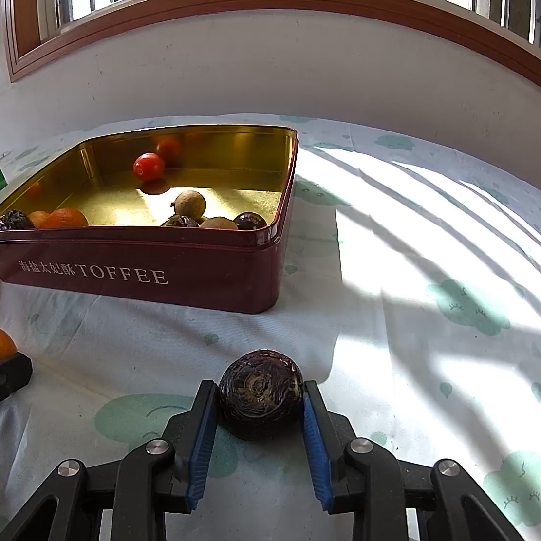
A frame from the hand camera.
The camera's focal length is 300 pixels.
### To get to the red tomato at (150, 166) in this view, which way must the dark wrinkled fruit at (260, 390) slide, left or right?
left

### If the robot picked up the red tomato at (150, 166), would it need to carry it left or right to reach the orange at (68, 216)?
left

### Answer down or up: on screen, which way is the dark wrinkled fruit at (260, 390) from the orange at (68, 216)?
down

### With respect to the picture, does the red tomato at (150, 166) head down or up to reach the dark wrinkled fruit at (260, 390)?
down

### Does the red tomato at (150, 166) have to move farther from or closer to the camera to get to the orange at (68, 216)?
closer

